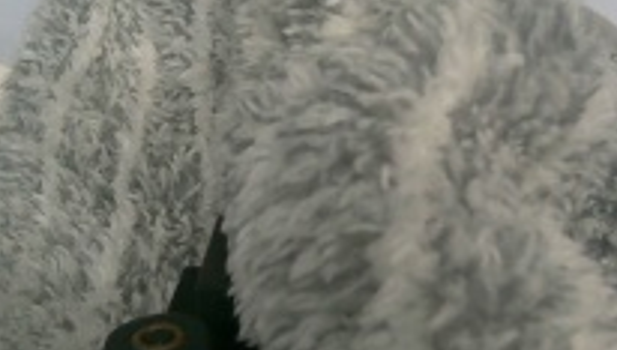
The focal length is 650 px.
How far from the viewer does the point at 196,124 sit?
0.390ft

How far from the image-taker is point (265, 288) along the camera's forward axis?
7.5cm

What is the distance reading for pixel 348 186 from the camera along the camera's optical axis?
0.251ft

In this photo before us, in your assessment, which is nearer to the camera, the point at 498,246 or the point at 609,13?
the point at 498,246

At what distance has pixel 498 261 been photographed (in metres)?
0.070

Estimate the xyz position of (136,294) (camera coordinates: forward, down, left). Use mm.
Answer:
(99, 18, 26)

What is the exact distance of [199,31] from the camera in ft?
0.432

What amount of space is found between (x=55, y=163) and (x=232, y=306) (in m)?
0.049

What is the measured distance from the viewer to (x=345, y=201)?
2.98 inches

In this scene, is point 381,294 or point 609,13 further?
point 609,13

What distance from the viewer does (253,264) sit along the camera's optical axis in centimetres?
7.7

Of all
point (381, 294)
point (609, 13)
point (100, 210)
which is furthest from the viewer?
point (609, 13)

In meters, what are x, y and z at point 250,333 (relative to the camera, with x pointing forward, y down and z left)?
(0.075, 0.018, 0.007)

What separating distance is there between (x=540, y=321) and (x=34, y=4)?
135 millimetres

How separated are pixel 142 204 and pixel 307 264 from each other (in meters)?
0.045

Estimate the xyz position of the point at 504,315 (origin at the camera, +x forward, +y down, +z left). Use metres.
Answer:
(0.066, 0.014, -0.020)

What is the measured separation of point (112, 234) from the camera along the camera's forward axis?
0.344 ft

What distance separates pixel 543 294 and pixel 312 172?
30 millimetres

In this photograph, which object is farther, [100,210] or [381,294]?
[100,210]

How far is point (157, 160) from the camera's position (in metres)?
0.114

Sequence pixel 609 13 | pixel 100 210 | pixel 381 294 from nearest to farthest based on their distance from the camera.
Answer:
pixel 381 294, pixel 100 210, pixel 609 13

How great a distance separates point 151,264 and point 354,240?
0.141 feet
